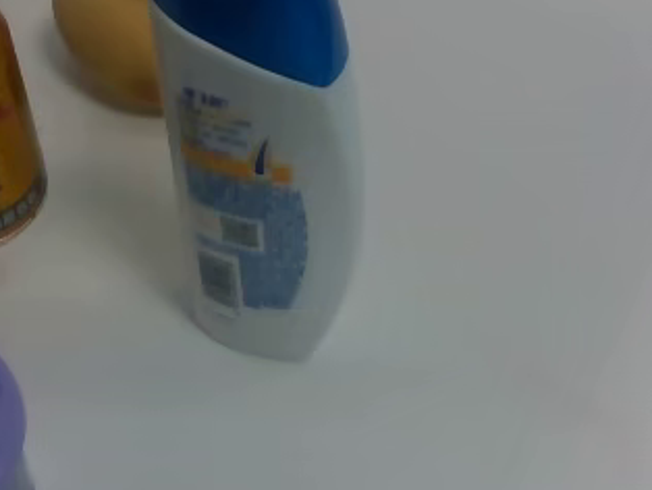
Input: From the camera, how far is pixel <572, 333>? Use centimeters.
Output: About 44.6 centimeters.
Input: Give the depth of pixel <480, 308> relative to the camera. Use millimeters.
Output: About 453 millimeters.
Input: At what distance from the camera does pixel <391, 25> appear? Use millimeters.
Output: About 548 millimeters.
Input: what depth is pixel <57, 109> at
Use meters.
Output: About 0.510 meters.
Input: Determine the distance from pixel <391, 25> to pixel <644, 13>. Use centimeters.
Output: About 11.1 centimeters.
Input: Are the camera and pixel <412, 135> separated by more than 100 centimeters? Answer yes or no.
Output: No.
